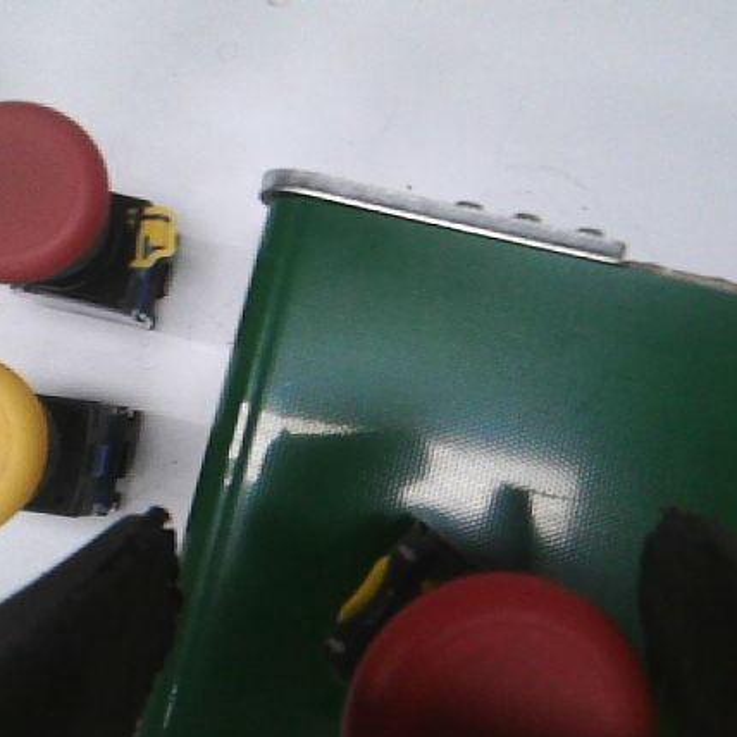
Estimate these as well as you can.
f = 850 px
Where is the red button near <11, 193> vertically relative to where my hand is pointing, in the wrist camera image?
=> up 4.6cm
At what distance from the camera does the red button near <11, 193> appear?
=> 17.6cm
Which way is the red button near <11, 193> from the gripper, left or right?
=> left
